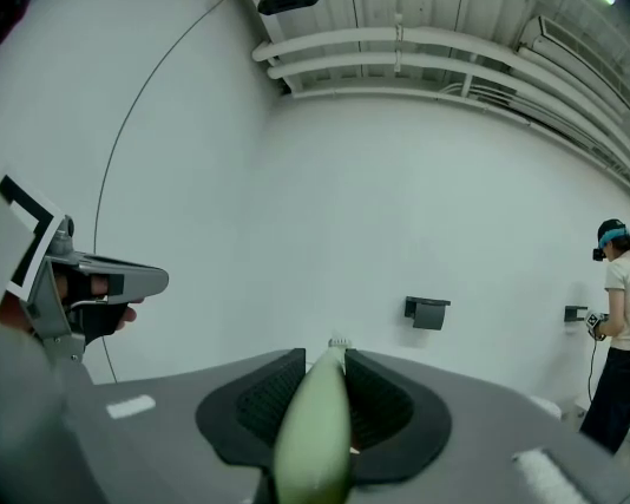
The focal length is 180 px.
Prompt: Let me know whether the surface at (334,289) is farther from the camera than 100 cm. Answer yes or no.
Response: no

Prompt: Determine whether the surface at (290,261) or the surface at (404,312) is closer to the camera.
Response: the surface at (404,312)

Prompt: does the surface at (165,266) sit further than 50 cm away from the lens
Answer yes or no.
Response: yes

Prompt: I need to know which is nearer the camera, the surface at (485,272) or the surface at (227,126).
Response: the surface at (485,272)

Prompt: Say whether the surface at (350,312) is located less than 45 cm from the camera that shot this. Answer yes or no.
Response: no

Prompt: how far is it the surface at (485,272) to the surface at (350,312)
Give it in centimeters.
Response: 71.9 cm

